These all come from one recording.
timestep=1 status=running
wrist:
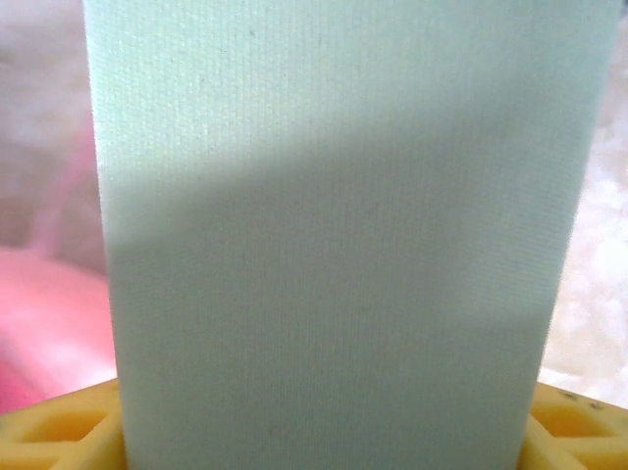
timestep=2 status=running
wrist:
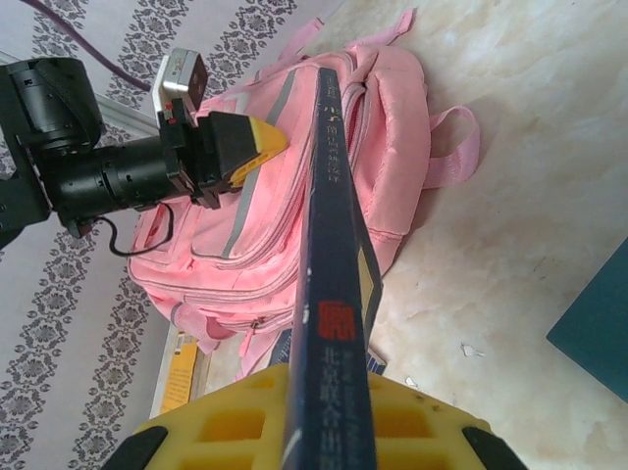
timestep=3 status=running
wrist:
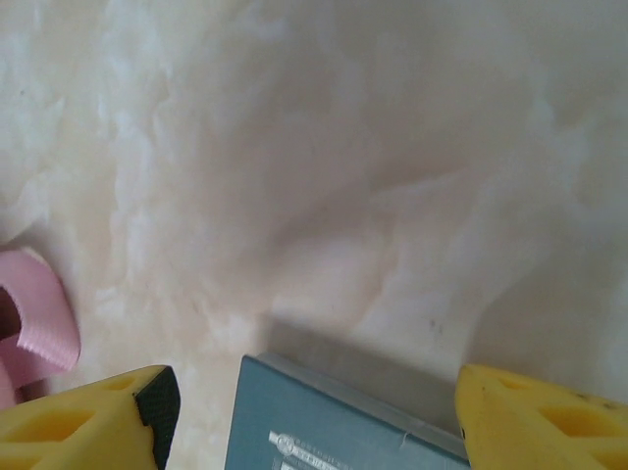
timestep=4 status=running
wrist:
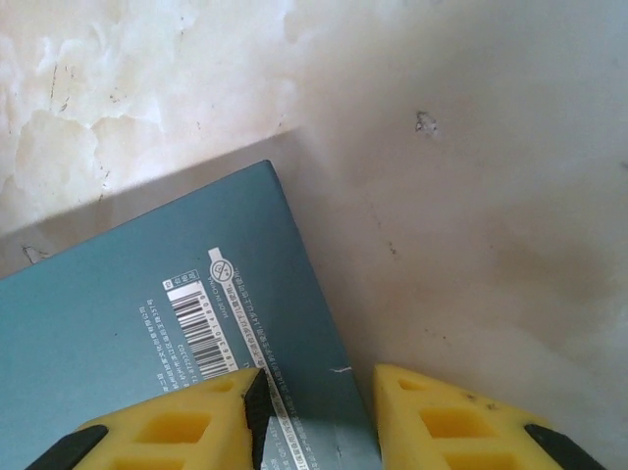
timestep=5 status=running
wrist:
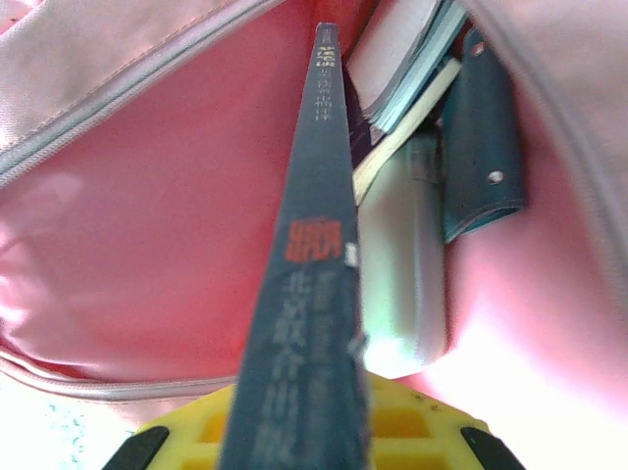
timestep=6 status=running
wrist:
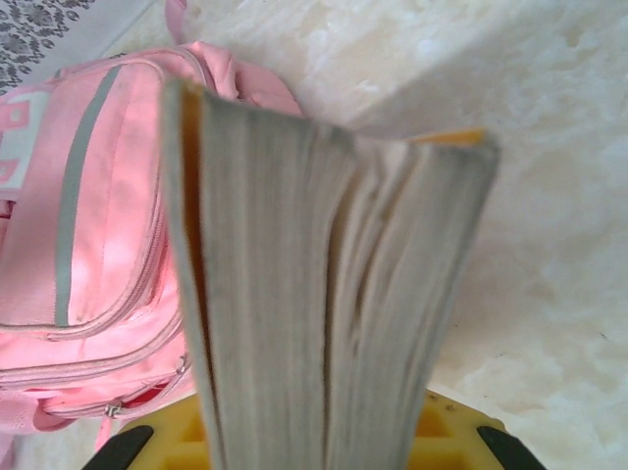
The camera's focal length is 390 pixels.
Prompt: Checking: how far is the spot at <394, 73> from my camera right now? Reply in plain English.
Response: The depth is 0.293 m.

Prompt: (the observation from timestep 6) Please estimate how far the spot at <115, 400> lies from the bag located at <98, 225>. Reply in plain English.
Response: Best guess: 0.149 m.

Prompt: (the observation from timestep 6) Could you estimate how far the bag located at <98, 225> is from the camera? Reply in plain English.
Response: Close to 0.254 m.

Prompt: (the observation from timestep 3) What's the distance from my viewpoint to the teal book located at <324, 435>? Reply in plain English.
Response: Roughly 0.103 m from the viewpoint.

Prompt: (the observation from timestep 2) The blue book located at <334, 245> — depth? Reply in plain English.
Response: About 0.073 m from the camera.

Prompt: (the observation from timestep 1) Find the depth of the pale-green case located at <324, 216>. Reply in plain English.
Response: Roughly 0.056 m from the viewpoint.

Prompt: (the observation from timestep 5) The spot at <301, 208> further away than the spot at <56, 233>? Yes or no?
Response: No.

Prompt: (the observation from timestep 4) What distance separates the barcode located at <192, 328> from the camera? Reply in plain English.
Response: 0.093 m, roughly.

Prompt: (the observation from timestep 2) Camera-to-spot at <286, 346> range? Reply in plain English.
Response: Maybe 0.390 m.

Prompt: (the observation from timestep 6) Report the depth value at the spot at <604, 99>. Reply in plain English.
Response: 0.219 m from the camera.

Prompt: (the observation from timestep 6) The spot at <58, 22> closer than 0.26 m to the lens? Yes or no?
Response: No.

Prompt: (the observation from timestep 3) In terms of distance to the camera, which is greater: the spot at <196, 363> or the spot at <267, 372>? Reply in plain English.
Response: Probably the spot at <196, 363>.

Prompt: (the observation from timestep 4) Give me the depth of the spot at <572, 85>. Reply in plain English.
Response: Maybe 0.065 m.

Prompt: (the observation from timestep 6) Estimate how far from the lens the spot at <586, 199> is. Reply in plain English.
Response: Around 0.212 m.

